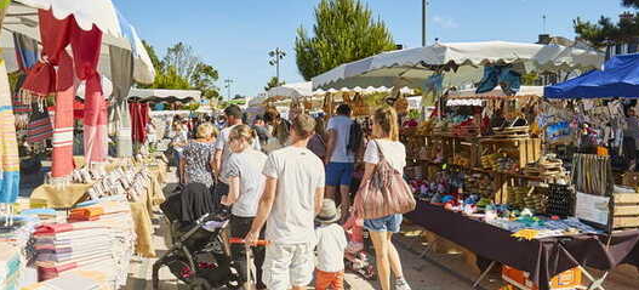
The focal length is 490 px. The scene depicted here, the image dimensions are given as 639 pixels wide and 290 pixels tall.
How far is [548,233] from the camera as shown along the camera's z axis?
417 centimetres

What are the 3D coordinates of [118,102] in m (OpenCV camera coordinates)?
(-2.48, -0.52, 5.89)

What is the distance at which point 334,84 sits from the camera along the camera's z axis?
30.6ft

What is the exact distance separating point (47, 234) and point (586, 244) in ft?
13.5

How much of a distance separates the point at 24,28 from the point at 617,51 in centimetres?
3630

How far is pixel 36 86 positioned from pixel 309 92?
27.5 ft

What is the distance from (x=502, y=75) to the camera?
24.3ft

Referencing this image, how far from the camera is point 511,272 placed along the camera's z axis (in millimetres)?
4377

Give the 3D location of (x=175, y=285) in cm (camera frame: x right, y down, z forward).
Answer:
(-152, 147, 511)

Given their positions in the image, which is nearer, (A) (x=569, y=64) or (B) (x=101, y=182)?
(B) (x=101, y=182)

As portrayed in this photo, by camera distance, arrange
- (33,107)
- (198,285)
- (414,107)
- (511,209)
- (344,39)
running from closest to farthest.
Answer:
1. (198,285)
2. (511,209)
3. (33,107)
4. (414,107)
5. (344,39)

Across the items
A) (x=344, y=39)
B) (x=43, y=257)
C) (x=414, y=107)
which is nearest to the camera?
(x=43, y=257)

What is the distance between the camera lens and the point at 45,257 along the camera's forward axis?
3.27 metres

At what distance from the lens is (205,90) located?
197ft

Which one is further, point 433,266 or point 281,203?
point 433,266

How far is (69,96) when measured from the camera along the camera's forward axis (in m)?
3.66

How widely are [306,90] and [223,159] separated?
6.65 metres

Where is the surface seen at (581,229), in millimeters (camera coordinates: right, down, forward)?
(2231, 721, 4322)

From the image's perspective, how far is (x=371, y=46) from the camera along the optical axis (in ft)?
84.1

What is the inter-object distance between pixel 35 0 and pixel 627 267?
572 centimetres

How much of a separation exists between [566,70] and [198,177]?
4.96 m

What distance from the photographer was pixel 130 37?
140 inches

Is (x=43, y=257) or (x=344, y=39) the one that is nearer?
(x=43, y=257)
